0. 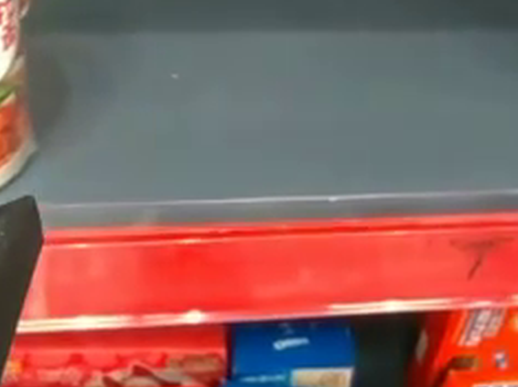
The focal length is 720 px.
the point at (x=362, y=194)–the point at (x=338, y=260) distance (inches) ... 1.1
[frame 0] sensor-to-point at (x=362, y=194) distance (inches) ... 11.5
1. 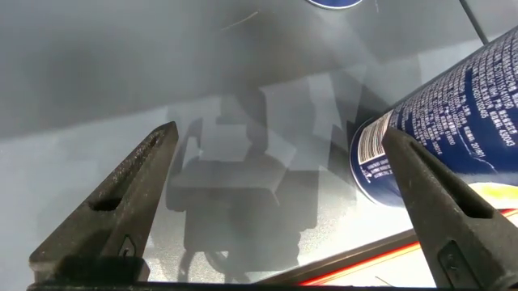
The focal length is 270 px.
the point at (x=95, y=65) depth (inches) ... 6.8
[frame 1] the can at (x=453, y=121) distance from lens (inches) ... 4.0
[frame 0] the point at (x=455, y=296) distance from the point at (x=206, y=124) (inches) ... 5.1
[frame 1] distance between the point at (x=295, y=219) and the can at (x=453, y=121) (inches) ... 3.9
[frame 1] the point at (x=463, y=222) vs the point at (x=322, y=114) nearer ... point at (x=463, y=222)
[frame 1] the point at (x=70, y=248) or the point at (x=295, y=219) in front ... point at (x=70, y=248)
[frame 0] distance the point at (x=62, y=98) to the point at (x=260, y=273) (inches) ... 4.8
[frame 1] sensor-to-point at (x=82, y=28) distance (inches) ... 7.0
